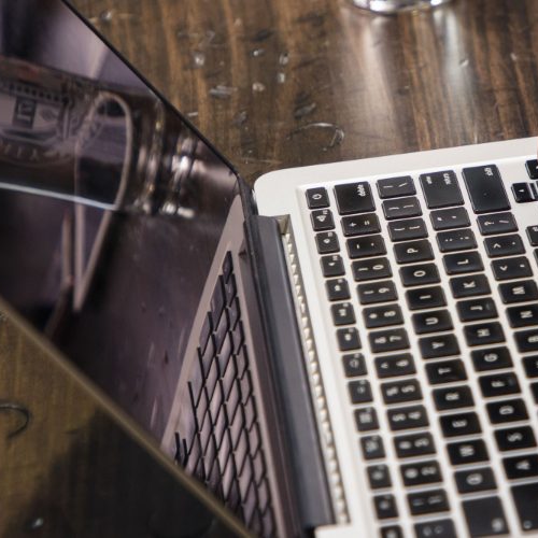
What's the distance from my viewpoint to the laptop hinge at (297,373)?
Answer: around 725 mm
